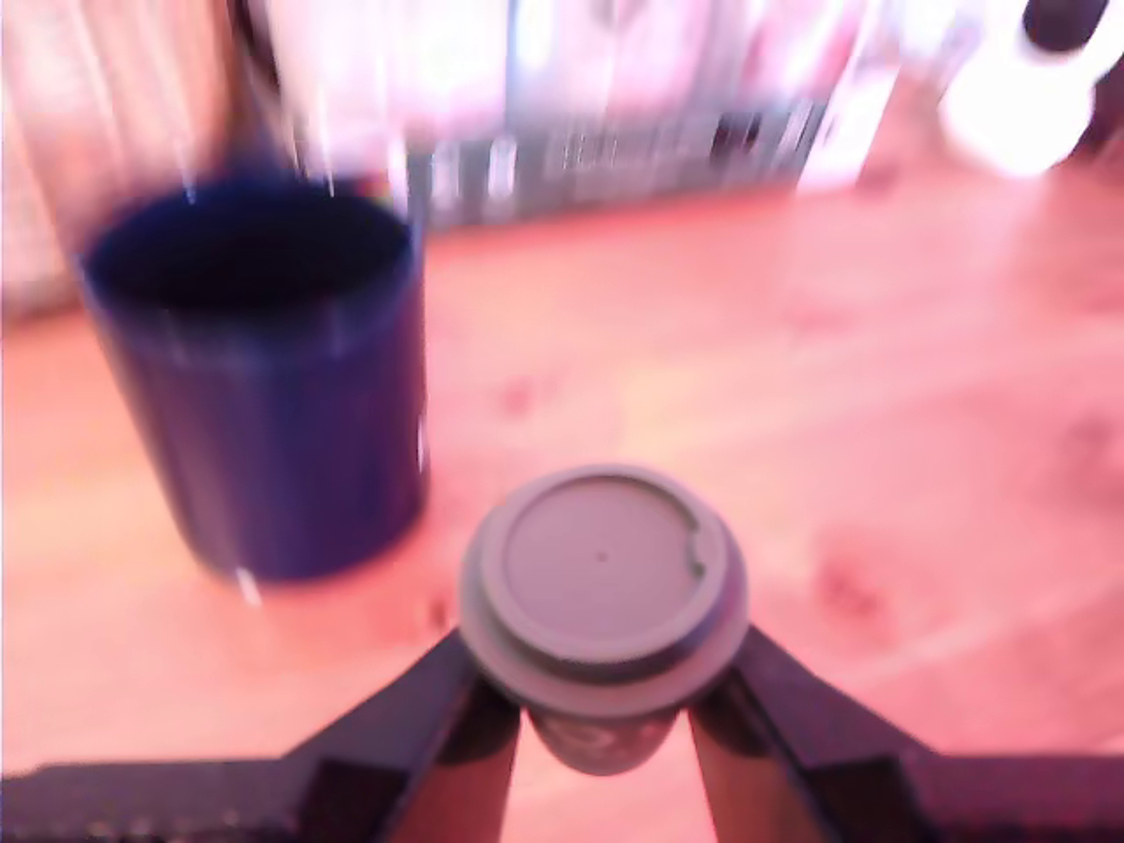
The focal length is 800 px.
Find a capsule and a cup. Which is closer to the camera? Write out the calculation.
Capsule: at (605, 598), depth ≈ 9.2 cm
Cup: at (266, 376), depth ≈ 17.7 cm
Comparison: 9.2 < 17.7
Closer to the camera: capsule
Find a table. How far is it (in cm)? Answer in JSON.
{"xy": [915, 441], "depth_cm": 30.9}
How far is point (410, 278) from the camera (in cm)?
19.5
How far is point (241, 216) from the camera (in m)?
0.229
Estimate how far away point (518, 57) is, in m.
0.337
